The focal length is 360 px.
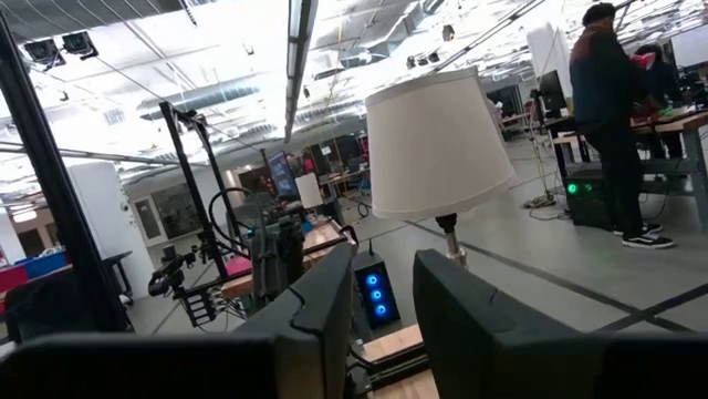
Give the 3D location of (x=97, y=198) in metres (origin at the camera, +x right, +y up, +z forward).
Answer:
(-3.480, -0.032, 4.866)

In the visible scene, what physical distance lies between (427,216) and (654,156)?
3.437 m

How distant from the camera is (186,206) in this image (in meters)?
5.265

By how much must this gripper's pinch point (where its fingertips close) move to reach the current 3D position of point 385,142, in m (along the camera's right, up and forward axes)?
(0.042, 0.104, 0.458)

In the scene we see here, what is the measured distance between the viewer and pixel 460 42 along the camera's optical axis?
5146mm

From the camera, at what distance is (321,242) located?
220.6 cm

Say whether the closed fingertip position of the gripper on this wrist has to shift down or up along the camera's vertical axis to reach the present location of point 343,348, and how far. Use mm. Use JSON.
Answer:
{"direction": "down", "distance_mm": 18}

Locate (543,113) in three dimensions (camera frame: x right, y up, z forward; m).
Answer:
(2.109, 0.913, 3.933)

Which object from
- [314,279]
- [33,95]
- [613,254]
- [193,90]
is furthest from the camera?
[193,90]

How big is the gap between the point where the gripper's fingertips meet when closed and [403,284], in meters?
3.389

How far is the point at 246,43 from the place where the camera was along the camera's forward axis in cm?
415.7

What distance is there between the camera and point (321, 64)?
17.619ft

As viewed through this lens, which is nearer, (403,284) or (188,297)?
(188,297)

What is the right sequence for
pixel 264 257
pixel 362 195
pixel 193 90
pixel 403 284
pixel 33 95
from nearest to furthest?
pixel 264 257 < pixel 33 95 < pixel 403 284 < pixel 193 90 < pixel 362 195

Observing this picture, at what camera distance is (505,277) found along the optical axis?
2.898 meters

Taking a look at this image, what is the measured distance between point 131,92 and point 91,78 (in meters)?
0.598

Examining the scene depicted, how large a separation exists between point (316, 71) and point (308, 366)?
18.617 feet

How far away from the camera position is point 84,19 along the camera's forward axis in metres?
2.285

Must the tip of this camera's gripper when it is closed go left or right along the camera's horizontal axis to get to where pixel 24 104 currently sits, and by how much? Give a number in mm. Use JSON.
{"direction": "left", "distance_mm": 574}

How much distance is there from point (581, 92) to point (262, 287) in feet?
10.262

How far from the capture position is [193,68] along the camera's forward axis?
14.340 feet

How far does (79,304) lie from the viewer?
2.585 metres

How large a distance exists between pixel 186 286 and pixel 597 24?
11.069 ft

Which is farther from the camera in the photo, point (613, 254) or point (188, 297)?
point (613, 254)

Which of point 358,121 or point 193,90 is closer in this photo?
point 193,90

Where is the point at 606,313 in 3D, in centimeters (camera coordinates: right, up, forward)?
(149.4, -68.3, 208.7)

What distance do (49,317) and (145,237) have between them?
279.0 cm
